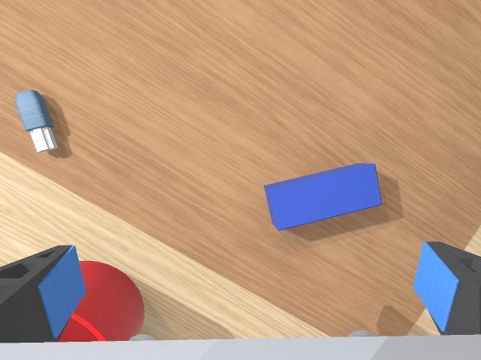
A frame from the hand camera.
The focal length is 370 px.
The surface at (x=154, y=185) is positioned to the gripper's left.
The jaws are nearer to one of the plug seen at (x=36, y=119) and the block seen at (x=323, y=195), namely the block.
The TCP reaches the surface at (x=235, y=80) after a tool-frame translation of 11mm left, 35mm up and 197mm forward.
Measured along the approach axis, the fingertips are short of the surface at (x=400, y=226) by 176mm.
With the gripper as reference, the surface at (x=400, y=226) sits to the right.
